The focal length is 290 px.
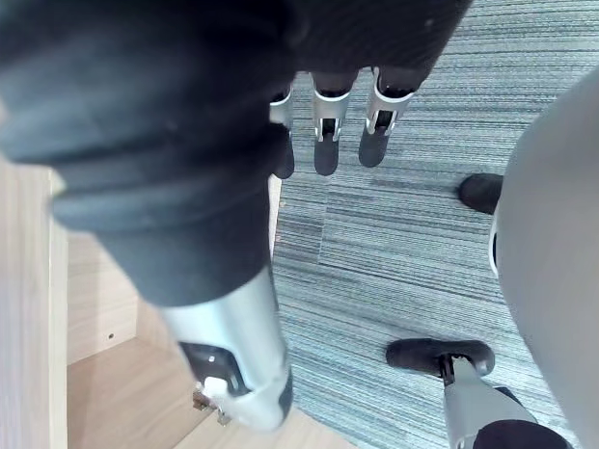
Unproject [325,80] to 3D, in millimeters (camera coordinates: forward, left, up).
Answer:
(119, -10, 57)

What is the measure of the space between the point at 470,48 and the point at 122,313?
3.093 ft

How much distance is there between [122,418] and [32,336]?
0.306 m

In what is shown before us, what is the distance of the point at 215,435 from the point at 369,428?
33.4 cm

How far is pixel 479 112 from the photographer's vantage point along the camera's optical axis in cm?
53.3

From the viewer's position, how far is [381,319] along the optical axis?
603mm

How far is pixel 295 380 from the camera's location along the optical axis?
2.245 ft

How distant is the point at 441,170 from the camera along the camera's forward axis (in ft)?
1.829

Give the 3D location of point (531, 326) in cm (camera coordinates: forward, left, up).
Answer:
(13.8, -11.0, -4.8)

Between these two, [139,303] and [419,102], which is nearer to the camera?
[419,102]

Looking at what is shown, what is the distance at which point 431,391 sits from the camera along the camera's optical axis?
0.570m

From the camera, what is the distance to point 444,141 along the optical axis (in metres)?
0.555

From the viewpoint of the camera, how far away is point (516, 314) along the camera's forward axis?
0.149 m

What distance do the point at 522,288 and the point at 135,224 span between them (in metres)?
0.165

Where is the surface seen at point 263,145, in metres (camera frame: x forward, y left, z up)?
(0.057, 0.007, 0.015)

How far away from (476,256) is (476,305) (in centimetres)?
9.1

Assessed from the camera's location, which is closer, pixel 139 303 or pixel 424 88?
pixel 424 88

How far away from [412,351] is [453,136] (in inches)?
16.43

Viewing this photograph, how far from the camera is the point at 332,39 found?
0.062 metres

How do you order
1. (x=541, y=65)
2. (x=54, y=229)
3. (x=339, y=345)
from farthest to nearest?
(x=339, y=345) > (x=541, y=65) > (x=54, y=229)

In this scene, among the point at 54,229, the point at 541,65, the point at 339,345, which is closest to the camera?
the point at 54,229

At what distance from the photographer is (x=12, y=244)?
294 millimetres
